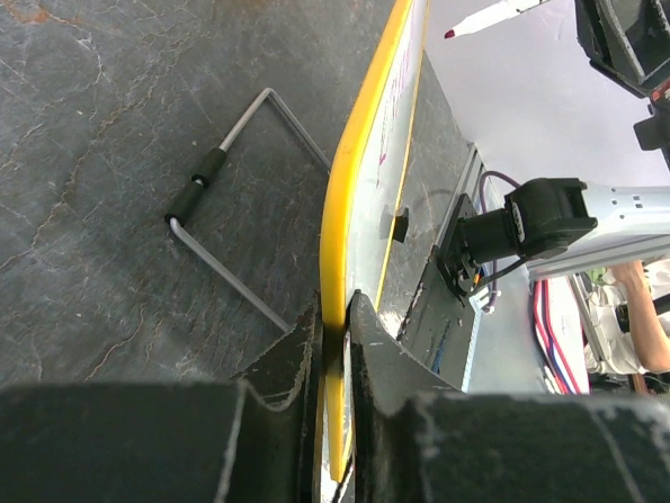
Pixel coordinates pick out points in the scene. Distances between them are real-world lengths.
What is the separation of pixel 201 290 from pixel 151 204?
0.164 ft

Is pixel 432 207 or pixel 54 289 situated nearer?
pixel 54 289

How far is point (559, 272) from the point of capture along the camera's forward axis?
0.858 m

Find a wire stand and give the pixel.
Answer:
[225, 272]

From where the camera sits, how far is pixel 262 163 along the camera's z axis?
0.297 m

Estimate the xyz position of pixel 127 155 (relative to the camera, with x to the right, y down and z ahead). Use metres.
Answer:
(-0.101, -0.047, 0.215)

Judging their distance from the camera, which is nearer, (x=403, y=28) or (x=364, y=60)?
(x=403, y=28)

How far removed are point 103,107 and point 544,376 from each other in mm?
809

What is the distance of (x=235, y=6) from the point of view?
31.9cm

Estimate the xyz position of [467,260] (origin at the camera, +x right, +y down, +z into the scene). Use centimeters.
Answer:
(16.8, 1.1, 55.6)

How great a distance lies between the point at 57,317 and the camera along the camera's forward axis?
17.2 centimetres

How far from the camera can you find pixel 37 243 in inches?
6.79

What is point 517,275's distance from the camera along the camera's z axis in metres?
0.824

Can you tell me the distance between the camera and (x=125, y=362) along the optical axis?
0.188 meters

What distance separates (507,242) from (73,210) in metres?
0.470

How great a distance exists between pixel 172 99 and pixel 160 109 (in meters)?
0.013

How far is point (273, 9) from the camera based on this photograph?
1.186ft
